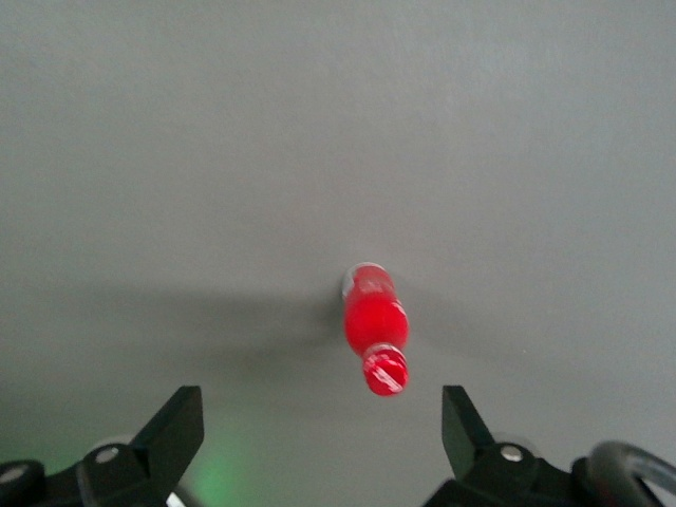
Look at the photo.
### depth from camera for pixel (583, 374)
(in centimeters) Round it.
Somewhere near 46 centimeters.

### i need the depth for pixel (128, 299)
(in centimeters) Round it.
It's about 42 centimeters away.

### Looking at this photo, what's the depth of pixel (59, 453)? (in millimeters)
I'd estimate 460 millimeters.

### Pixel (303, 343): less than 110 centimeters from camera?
yes

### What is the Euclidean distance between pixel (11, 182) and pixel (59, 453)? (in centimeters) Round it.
roughly 31 centimeters

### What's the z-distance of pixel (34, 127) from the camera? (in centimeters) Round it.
It's 38 centimeters away.

